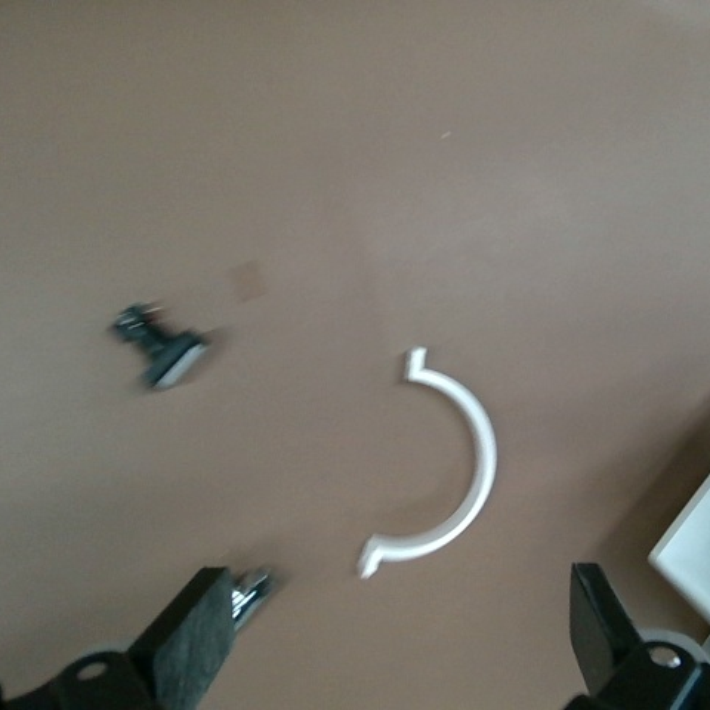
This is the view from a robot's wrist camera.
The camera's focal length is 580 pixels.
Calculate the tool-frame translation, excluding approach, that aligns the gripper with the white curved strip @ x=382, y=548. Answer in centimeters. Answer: left 4.0 centimeters / down 12.5 centimeters
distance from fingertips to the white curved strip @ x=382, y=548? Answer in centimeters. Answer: 33.9 centimeters
